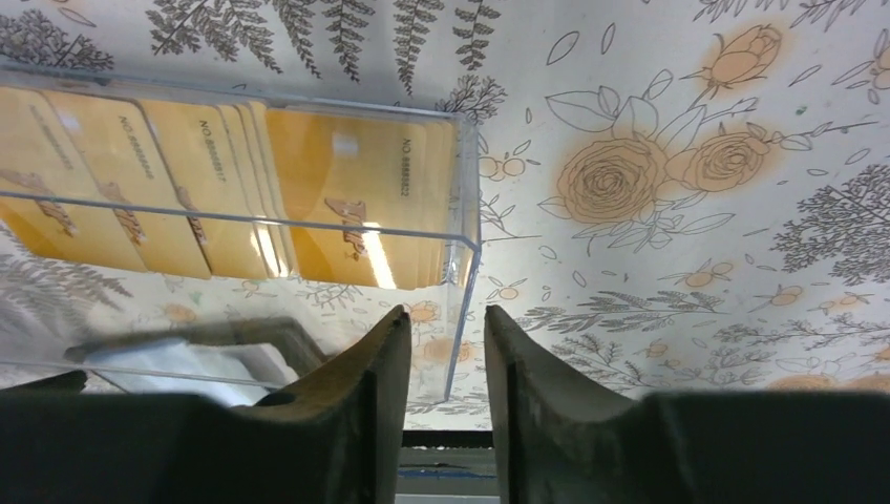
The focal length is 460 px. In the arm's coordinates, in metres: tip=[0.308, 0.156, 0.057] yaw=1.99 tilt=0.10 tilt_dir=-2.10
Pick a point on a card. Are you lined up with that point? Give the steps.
Card: at (103, 121)
Spot straight below the gripper: (454, 218)
Gap right in the picture: about -0.118 m
Gap up in the picture: about 0.044 m
Picture right, in the arm's axes = (cos(yaw), sin(yaw)) = (cos(1.99), sin(1.99)) = (-0.407, 0.913)
Picture up, in the arm's axes = (-sin(yaw), cos(yaw)) = (-0.913, -0.407)
Move = gap right * picture right + gap up * picture up = -0.118 * (-0.407, 0.913) + 0.044 * (-0.913, -0.407) = (0.008, -0.126) m
Goal = tip + move = (0.308, 0.156) + (0.008, -0.126) = (0.316, 0.030) m
Distance to move = sqrt(0.008^2 + (-0.126)^2) = 0.126 m
Lined up (within 0.02 m)? 0.126 >= 0.02, so no
